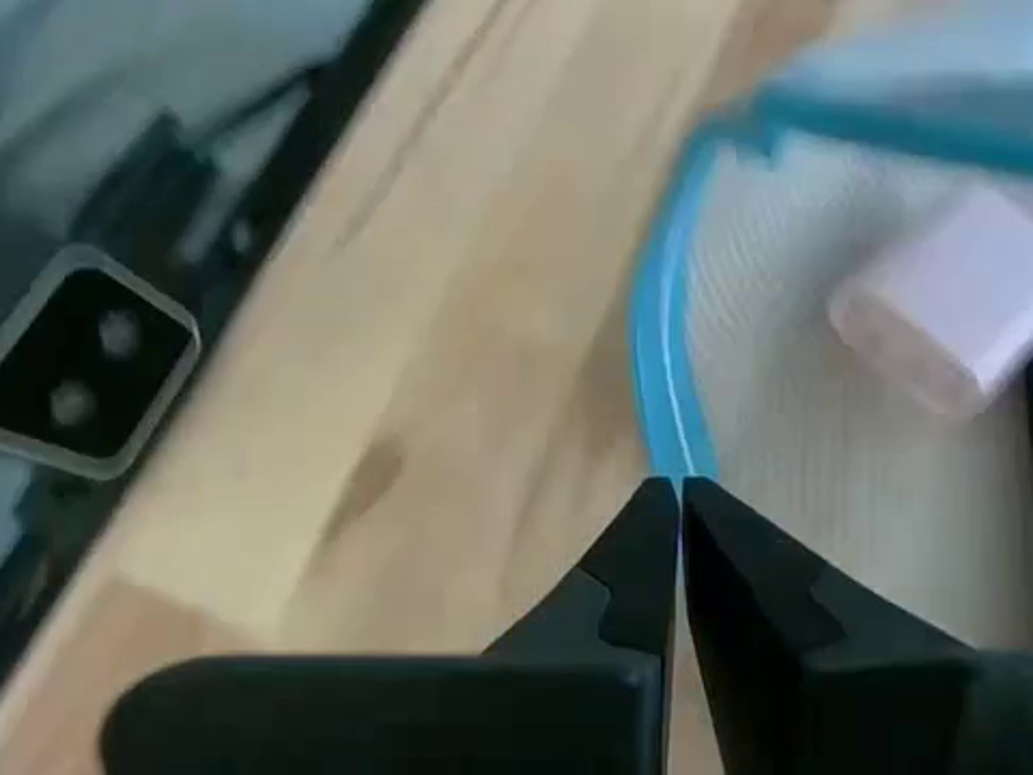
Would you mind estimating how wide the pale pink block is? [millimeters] roughly 55 millimeters
